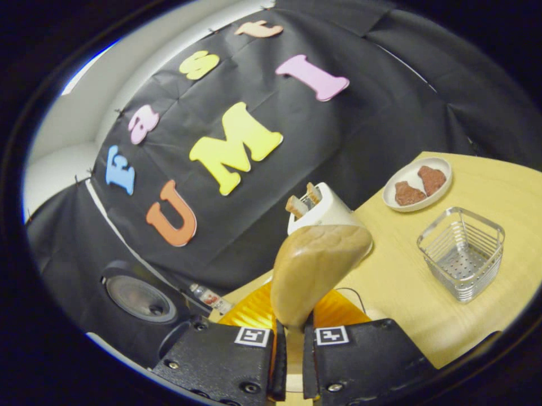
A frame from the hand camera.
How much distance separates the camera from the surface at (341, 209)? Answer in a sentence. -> Relative to the camera, the surface at (341, 209) sits at a depth of 13.3 inches.
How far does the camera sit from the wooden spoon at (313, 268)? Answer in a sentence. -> The wooden spoon at (313, 268) sits 2.7 inches from the camera.
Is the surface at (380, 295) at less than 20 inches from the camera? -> Yes
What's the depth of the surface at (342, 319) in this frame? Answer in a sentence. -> The camera is separated from the surface at (342, 319) by 3.0 inches.
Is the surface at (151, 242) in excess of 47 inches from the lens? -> No
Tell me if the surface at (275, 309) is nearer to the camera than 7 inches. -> Yes
